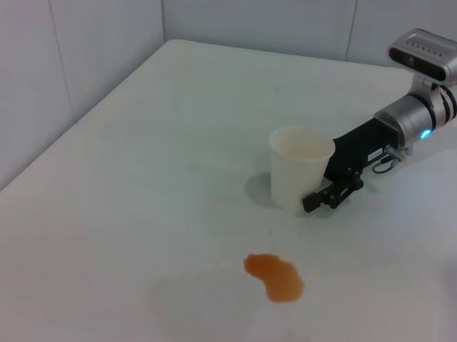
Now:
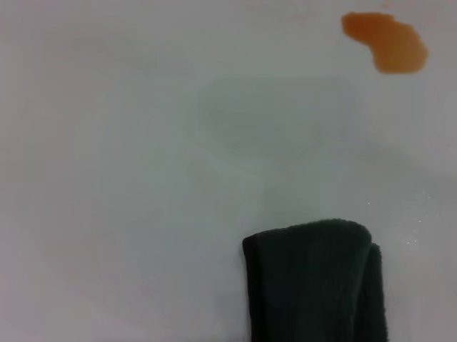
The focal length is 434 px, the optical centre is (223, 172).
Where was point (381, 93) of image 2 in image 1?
[272, 318]
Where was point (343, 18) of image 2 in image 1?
[245, 259]
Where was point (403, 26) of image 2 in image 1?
[286, 265]
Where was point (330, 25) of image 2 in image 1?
[236, 264]
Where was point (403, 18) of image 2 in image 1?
[286, 258]
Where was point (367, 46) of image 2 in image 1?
[261, 281]
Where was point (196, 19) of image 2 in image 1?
[139, 262]
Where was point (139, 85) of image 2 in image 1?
[92, 318]
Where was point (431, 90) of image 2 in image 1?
[307, 315]
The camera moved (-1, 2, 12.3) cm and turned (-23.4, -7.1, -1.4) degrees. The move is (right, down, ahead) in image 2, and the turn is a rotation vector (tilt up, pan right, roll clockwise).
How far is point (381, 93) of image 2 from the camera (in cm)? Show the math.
Match in image 1: (272, 318)
Lens distortion: small
Without the rotation = (272, 318) rotated by (23.4, 7.1, 1.4) degrees = (323, 138)
Parallax in x = 323 − 381 = -58 px
Pixels from centre = 323 − 223 = 100 px
Depth = (focal length × move right − pixels from centre × move ahead) ÷ parallax = (434 × (-1) − 100 × 12.3) ÷ (-58) = (-434 − 1230) ÷ (-58) = -1664 ÷ (-58) = 28.7 cm
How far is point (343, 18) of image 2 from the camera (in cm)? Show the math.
Match in image 1: (245, 259)
Lens distortion: small
Without the rotation = (245, 259) rotated by (23.4, 7.1, 1.4) degrees = (300, 80)
Parallax in y = 80 − 18 = 62 px
Pixels from centre = 80 − 172 = -92 px
Depth = (focal length × move down − pixels from centre × move ahead) ÷ parallax = (434 × 2 − (-92) × 12.3) ÷ 62 = (868 − (-1131.6)) ÷ 62 = 1999.6 ÷ 62 = 32.3 cm
